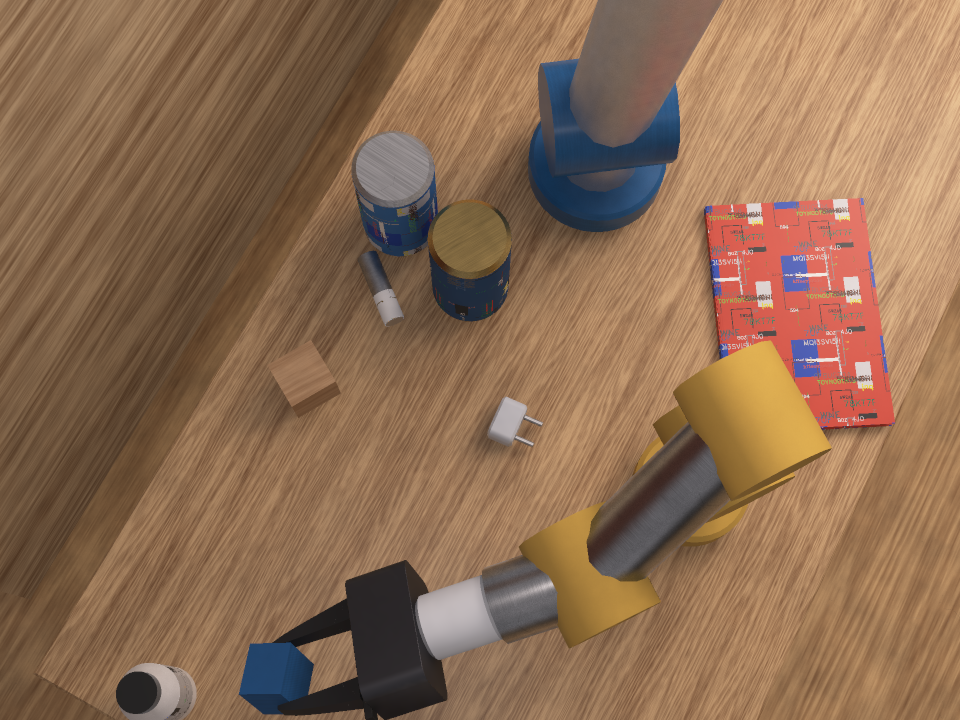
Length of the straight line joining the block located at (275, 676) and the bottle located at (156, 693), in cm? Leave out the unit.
9.5

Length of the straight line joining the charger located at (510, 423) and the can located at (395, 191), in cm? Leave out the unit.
21.4

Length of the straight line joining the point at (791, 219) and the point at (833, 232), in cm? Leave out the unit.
3.8

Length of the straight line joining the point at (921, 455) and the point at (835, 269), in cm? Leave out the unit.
79.8

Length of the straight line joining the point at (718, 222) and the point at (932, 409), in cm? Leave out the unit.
85.2

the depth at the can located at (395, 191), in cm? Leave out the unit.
103.3

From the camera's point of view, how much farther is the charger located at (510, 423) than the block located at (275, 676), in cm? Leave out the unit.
16.1

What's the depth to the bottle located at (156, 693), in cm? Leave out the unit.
95.0

